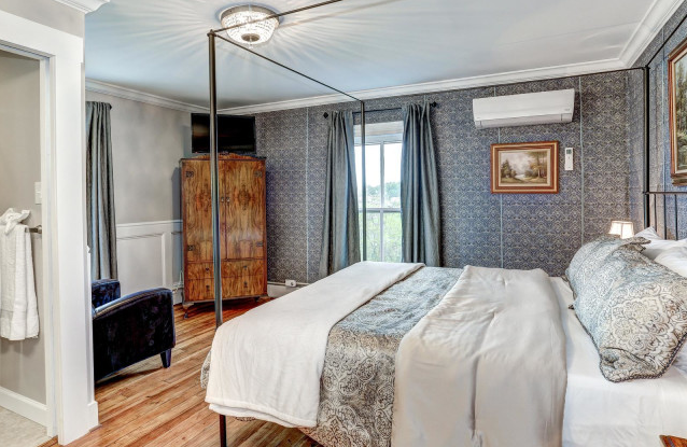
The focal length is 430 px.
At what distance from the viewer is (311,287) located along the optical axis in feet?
9.12

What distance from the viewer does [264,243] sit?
510 cm

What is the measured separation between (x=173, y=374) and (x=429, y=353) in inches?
87.4

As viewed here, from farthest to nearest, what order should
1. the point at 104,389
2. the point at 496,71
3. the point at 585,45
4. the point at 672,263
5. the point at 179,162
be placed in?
1. the point at 179,162
2. the point at 496,71
3. the point at 585,45
4. the point at 104,389
5. the point at 672,263

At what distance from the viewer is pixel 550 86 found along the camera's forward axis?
4089 mm

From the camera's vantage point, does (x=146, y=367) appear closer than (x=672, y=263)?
No

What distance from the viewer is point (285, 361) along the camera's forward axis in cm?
198

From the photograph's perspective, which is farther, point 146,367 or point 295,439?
point 146,367

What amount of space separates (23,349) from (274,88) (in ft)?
10.7

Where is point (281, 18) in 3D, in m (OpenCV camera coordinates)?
(-0.41, -1.34, 2.71)

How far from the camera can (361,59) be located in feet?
11.9

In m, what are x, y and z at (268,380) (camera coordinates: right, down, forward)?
(-0.35, 0.73, 2.00)

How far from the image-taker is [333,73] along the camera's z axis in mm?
4040

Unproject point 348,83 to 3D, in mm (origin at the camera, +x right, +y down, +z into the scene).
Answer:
(42, -1464, 4404)

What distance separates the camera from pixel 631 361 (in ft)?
5.23

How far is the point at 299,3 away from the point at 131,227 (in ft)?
10.8

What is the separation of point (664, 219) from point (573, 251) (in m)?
1.10

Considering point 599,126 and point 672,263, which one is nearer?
point 672,263

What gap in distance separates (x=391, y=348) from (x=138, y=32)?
2.66m

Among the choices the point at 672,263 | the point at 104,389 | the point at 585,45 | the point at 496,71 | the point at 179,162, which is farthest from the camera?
the point at 179,162

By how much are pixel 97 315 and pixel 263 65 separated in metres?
2.42

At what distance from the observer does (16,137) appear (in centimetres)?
237

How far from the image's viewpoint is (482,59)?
3700 mm
